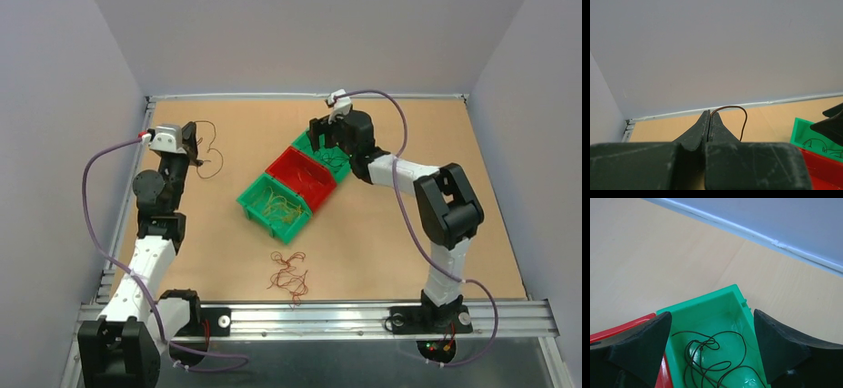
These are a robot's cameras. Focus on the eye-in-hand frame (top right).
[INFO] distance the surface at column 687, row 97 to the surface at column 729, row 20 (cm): 32.5
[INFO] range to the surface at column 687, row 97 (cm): 62.8
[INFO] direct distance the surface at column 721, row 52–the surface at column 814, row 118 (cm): 44.6
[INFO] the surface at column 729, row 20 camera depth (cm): 49.2
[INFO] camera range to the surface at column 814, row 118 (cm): 60.5
